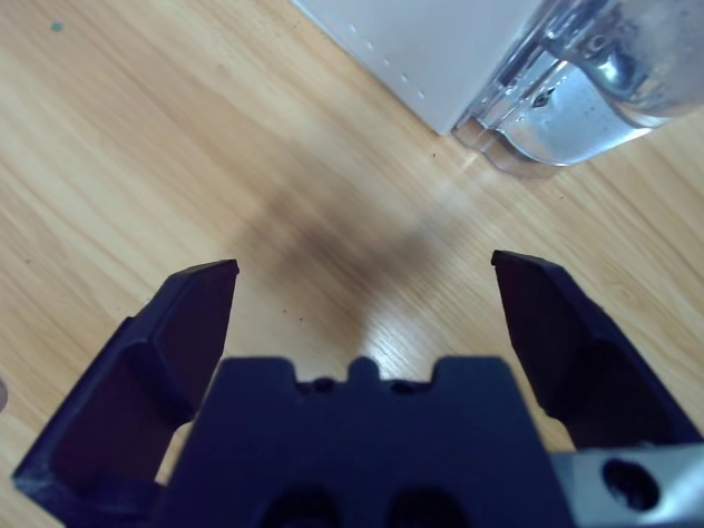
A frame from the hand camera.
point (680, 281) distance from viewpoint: 19.5 centimetres
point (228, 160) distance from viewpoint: 19.0 centimetres
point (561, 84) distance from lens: 12.2 centimetres
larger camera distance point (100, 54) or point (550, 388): point (100, 54)
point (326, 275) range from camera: 18.9 centimetres
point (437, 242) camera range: 19.2 centimetres
